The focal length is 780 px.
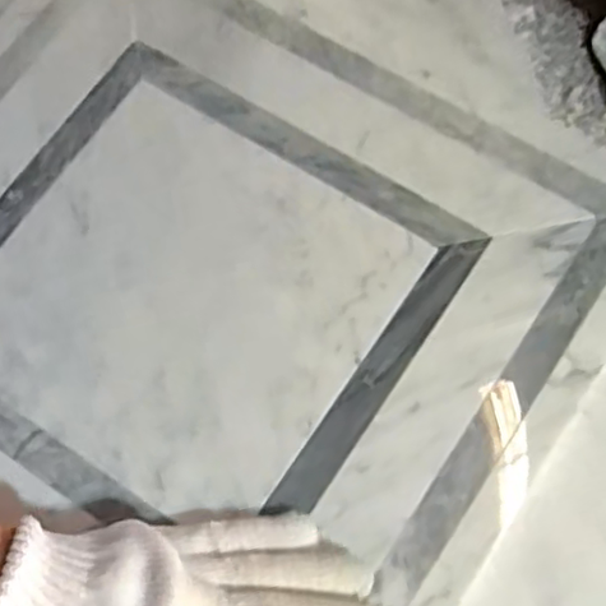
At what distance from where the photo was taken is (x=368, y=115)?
45.6 centimetres

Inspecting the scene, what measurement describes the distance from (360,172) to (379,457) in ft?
0.519

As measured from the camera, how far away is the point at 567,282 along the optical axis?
0.421m

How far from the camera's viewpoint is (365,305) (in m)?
0.410

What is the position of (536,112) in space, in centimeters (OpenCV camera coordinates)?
(12.8, -10.4, 47.1)

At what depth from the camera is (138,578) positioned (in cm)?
30.1

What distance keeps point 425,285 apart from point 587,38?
7.66 inches

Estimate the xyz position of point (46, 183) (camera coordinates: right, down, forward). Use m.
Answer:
(-0.144, -0.065, 0.432)

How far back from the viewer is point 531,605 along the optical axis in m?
0.364

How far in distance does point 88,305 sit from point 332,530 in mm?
172

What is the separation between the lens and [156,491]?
36.6 centimetres

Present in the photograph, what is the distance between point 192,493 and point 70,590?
87mm

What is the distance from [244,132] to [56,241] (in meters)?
0.121

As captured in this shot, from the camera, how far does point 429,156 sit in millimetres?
447

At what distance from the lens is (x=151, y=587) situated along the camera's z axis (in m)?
0.298

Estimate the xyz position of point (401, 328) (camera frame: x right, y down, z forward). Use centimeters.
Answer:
(4.9, 1.5, 40.7)

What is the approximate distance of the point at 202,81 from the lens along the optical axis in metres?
0.463

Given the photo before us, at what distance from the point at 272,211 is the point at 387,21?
0.143m
